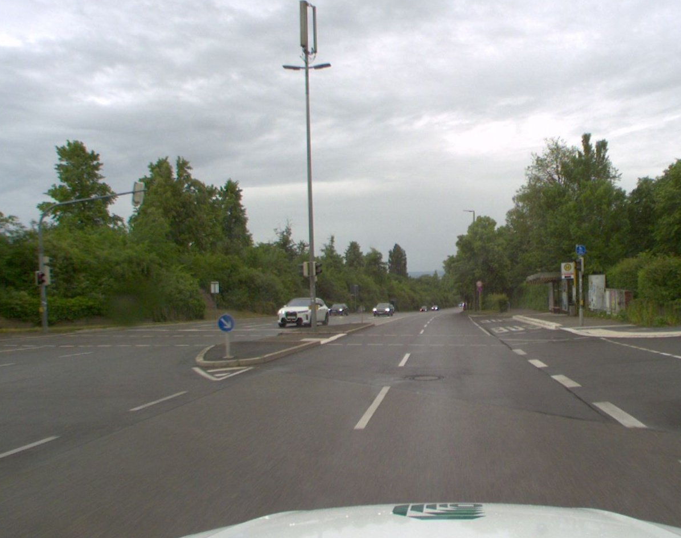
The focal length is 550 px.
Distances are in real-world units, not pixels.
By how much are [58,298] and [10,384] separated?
22.5 meters

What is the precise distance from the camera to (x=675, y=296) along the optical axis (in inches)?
736

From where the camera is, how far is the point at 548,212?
114 feet

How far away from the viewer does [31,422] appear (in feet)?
25.5

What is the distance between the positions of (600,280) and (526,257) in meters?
30.7

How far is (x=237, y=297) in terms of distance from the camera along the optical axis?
173 feet

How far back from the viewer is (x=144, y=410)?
827 cm

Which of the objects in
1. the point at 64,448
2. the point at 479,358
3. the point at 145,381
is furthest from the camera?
the point at 479,358

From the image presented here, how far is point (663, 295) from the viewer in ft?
62.5

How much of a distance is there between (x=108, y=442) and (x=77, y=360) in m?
10.7

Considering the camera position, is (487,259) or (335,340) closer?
(335,340)

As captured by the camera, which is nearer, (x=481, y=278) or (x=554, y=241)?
(x=554, y=241)

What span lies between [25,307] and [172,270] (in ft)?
39.1

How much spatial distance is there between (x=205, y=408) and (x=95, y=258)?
31.0 m

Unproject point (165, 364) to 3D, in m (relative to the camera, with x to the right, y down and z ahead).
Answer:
(-4.08, 2.32, 14.27)

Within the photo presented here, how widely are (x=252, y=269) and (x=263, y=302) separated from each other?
328 centimetres

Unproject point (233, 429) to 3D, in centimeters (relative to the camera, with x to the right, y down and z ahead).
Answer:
(-120, 189, 677)

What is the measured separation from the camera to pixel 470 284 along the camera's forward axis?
6588cm

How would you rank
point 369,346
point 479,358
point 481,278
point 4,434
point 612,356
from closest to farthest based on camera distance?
point 4,434, point 612,356, point 479,358, point 369,346, point 481,278

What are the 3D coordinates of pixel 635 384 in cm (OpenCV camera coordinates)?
(495, 189, 847)

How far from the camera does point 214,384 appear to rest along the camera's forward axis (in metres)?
10.5

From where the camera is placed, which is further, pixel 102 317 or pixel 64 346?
pixel 102 317

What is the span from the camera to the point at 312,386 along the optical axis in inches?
387
